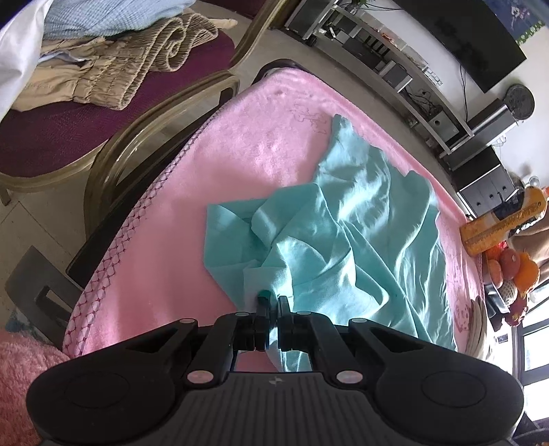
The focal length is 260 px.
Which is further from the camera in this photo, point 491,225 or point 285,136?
point 491,225

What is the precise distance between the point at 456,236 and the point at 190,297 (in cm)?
57.3

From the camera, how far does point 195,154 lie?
0.736ft

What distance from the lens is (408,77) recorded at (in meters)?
1.544

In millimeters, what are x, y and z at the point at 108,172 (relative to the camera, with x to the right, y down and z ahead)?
(-143, -58, 176)

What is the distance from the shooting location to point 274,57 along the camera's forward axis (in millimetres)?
1248

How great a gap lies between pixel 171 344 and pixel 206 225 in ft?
0.452

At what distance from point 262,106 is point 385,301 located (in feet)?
0.936

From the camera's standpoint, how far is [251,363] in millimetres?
168

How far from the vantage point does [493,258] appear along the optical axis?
467mm

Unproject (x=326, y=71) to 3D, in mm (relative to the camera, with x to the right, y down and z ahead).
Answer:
(357, -1235, 1542)

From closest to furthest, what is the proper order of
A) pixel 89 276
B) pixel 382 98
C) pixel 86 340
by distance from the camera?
pixel 86 340 → pixel 89 276 → pixel 382 98

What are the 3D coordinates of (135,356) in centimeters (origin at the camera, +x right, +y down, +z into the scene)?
(-4.2, 3.5, 6.2)

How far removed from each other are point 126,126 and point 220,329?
19.4cm

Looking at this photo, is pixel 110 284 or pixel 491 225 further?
pixel 491 225

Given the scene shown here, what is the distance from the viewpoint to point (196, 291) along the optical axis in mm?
174

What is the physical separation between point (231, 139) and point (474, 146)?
2520mm

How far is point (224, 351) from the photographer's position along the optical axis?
71 mm

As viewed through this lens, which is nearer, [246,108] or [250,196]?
[250,196]

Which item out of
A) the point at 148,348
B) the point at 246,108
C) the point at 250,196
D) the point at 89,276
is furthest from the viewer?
the point at 246,108

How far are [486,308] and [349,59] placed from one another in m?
2.136

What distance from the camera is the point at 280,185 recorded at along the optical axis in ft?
0.851

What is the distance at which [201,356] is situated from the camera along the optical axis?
0.068 meters
